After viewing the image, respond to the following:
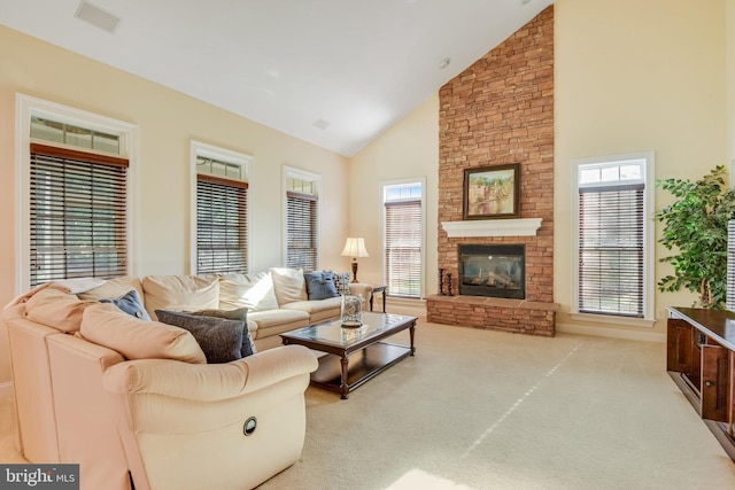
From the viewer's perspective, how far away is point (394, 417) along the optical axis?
2598mm

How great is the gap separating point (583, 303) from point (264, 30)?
517 centimetres

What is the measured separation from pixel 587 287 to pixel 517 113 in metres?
2.67

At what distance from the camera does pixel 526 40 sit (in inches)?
210

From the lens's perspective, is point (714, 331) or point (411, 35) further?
point (411, 35)

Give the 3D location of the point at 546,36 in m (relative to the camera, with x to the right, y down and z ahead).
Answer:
(2.51, -2.94, 5.20)

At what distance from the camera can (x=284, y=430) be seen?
1944 millimetres

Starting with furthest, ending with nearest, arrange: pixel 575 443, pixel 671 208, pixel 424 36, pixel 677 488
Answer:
pixel 424 36, pixel 671 208, pixel 575 443, pixel 677 488

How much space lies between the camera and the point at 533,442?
7.46 feet

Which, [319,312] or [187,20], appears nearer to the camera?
[187,20]

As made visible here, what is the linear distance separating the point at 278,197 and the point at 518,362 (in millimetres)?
3778

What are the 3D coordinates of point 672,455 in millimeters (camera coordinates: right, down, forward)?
(1763, 1215, 2139)

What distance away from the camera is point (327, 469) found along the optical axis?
200 centimetres

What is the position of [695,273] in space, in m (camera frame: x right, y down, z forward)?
(3.33, 0.29, 3.75)

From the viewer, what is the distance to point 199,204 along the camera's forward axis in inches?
172

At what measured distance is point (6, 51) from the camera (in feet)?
9.55

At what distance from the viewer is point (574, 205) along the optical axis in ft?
16.6

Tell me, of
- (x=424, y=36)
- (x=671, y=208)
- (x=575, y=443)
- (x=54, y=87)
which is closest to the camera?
(x=575, y=443)

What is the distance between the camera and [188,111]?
13.9ft

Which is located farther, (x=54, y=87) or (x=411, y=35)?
(x=411, y=35)

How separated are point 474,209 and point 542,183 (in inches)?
39.5

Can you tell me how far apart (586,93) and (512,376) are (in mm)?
3948

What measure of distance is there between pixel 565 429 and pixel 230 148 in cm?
451
